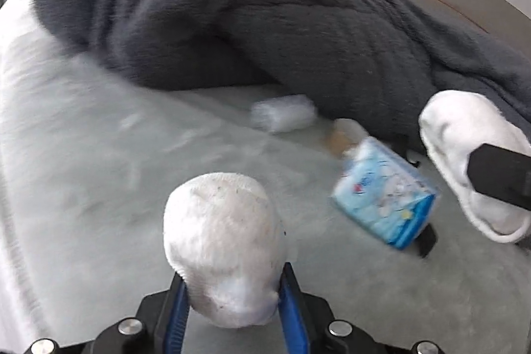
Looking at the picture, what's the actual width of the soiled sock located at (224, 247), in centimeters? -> Roughly 4.5 cm
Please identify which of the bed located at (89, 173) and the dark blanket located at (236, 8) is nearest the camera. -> The bed
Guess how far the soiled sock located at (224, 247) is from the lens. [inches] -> Roughly 4.0 in
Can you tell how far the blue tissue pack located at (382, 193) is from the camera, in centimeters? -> Roughly 19.9 cm
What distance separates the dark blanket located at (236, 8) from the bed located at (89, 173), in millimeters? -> Roughly 179 mm
